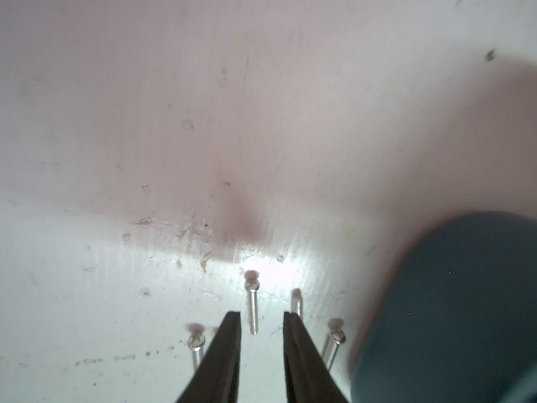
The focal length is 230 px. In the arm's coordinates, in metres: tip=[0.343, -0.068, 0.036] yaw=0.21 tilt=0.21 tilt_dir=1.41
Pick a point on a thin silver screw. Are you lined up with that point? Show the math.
Thin silver screw: at (251, 286)
Going straight down, the gripper lands at: (256, 283)
Gap right in the picture ≈ -0.002 m
Gap up in the picture ≈ -0.002 m
Picture right, in the arm's axes = (cos(yaw), sin(yaw)) = (cos(0.21), sin(0.21)) = (0.978, 0.208)
Picture up, in the arm's axes = (-sin(yaw), cos(yaw)) = (-0.208, 0.978)
Move = gap right × picture right + gap up × picture up = -0.002 × (0.978, 0.208) + (-0.002) × (-0.208, 0.978) = (-0.002, -0.002) m
Target = tip + move = (0.343, -0.068) + (-0.002, -0.002) = (0.341, -0.070) m
Distance to move = √((-0.002)² + (-0.002)²) = 0.003 m
Lined up (within 0.02 m)? 0.003 < 0.02, so yes
